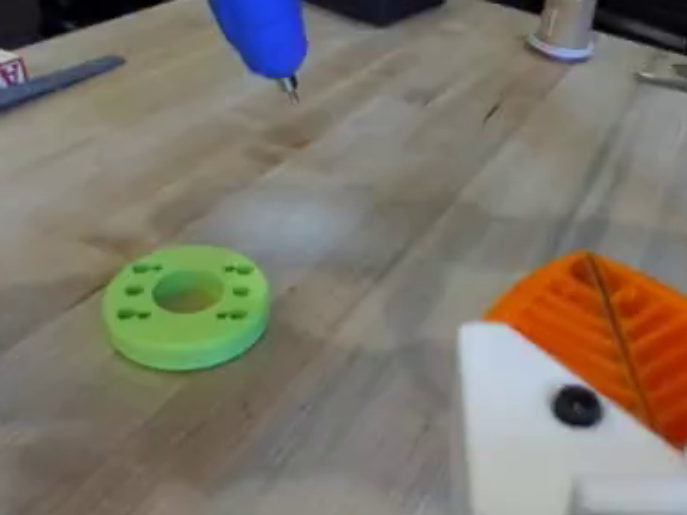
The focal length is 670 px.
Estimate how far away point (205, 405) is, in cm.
34.3
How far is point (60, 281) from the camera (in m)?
0.401
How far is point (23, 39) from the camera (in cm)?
273.5
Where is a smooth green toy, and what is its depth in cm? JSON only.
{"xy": [187, 296], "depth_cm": 39.6}
